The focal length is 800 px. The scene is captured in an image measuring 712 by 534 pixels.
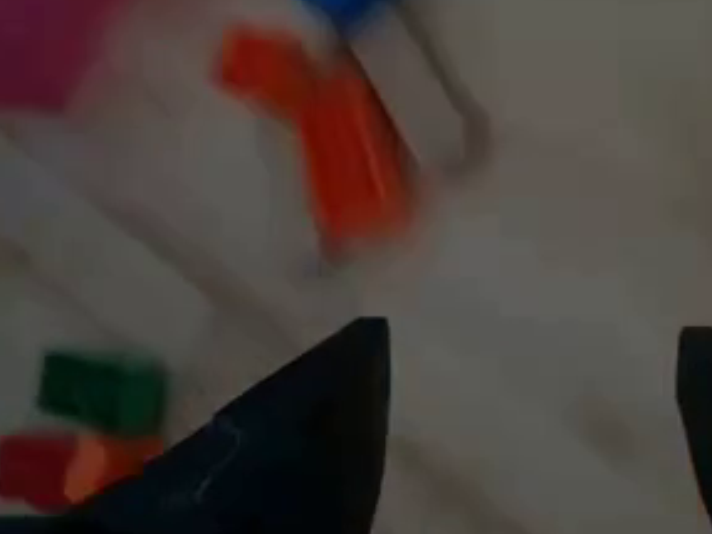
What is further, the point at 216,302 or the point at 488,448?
the point at 216,302

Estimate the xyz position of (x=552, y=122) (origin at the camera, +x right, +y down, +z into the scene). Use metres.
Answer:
(0.077, -0.056, 0.303)

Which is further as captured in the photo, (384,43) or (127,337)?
(127,337)

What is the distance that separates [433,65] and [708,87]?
11.5 centimetres

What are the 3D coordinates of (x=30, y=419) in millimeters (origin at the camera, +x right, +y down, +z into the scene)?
(-173, 81, 464)

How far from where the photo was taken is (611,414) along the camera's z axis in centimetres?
28.2

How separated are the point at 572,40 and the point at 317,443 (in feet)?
0.863

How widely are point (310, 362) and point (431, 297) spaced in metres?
0.238

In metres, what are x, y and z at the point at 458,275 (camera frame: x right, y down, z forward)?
(0.042, 0.003, 0.321)

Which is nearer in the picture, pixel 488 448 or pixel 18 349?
pixel 488 448

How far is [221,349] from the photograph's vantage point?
39.1 centimetres

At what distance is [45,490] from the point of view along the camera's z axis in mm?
421

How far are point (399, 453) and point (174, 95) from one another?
0.218 m

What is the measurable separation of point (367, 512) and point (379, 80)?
0.853ft

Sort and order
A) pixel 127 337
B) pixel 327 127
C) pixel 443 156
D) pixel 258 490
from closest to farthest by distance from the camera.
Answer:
pixel 258 490 → pixel 443 156 → pixel 327 127 → pixel 127 337

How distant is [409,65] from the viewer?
32.7 cm

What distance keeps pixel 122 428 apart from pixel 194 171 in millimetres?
126

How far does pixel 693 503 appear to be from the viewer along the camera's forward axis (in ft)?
0.866

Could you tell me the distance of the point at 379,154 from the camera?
0.325m

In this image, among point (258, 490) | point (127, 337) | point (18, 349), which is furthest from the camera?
point (18, 349)

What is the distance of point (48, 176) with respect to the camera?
47.5 centimetres

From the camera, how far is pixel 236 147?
0.395 m

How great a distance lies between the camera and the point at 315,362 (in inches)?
3.65
